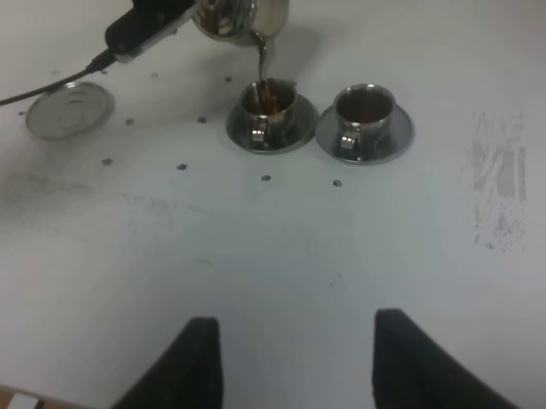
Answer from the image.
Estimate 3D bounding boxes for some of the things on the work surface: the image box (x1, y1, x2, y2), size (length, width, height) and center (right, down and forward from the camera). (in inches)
1. metal saucer: [316, 106, 414, 164]; [3.7, 2.6, 0.7]; [3.5, -2.6, 20.0] in
2. metal saucer: [226, 95, 319, 155]; [3.7, 2.5, 0.7]; [0.1, -3.1, 20.9] in

